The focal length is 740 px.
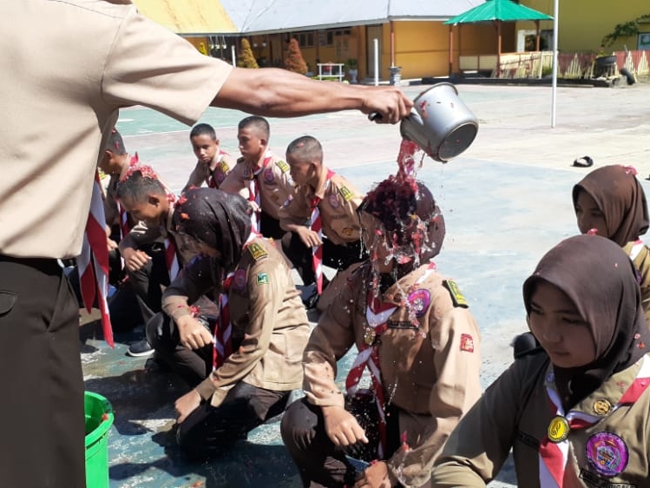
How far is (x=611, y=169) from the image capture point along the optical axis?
11.8ft

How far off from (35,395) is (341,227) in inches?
144

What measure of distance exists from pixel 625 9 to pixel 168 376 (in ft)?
97.9

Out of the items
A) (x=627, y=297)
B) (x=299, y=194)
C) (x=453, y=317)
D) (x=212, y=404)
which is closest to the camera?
(x=627, y=297)

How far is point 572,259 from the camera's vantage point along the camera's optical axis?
1.88 m

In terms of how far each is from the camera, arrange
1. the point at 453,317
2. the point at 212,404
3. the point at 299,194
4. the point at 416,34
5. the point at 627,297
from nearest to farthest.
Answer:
the point at 627,297 → the point at 453,317 → the point at 212,404 → the point at 299,194 → the point at 416,34

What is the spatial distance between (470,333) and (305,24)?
32093 mm

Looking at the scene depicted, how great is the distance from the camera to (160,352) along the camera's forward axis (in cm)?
401

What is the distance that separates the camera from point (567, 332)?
188 cm

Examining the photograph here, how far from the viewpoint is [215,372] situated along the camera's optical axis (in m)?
3.48

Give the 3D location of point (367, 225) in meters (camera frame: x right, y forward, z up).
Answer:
(0.16, 2.82, 0.07)

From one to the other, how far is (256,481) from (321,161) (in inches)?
108

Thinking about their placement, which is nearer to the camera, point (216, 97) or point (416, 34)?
point (216, 97)

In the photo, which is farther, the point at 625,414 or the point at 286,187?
the point at 286,187

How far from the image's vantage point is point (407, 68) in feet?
106

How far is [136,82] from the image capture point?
6.45 ft

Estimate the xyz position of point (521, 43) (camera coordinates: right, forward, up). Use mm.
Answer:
(8842, 33073, 8978)

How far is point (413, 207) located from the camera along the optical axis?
9.04ft

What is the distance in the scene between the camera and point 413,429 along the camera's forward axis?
275 cm

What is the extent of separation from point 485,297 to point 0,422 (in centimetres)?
384

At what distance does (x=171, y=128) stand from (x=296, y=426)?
15.1 meters

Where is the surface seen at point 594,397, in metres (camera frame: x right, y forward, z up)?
(0.71, 1.94, -0.40)

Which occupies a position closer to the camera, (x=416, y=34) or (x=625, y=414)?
(x=625, y=414)
